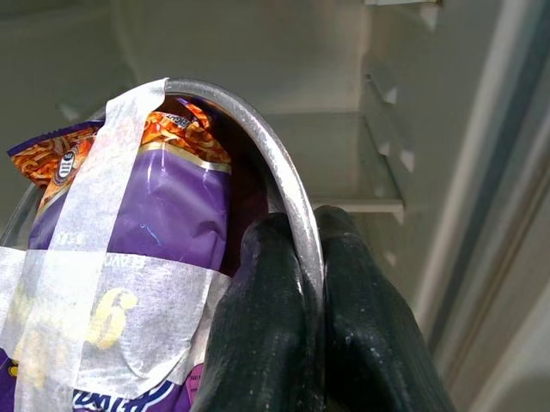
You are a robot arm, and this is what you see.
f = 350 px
Input: Determine the distance from the purple packet located at [162, 214] to the bowl located at [284, 172].
Output: 4.0 cm
Input: Could you estimate how far the purple packet located at [162, 214] is from the camera?
Output: 10.2 cm
Input: depth of the bowl located at [284, 172]
Output: 8.4 cm
Input: The point at [92, 293] nearer to the lens than the point at [381, 178]?
Output: Yes
Input: How far is the point at [190, 184] from me, looking through this camera?
Output: 10.7 cm
Input: Is the point at [94, 126] nearer to the camera than the point at [39, 299], or the other way round?
Output: The point at [39, 299]
Input: please estimate depth for the point at [68, 217]
Output: 11.6 cm
Input: How far into the scene is the point at [177, 223], counting from the camera?
Output: 10.3 cm
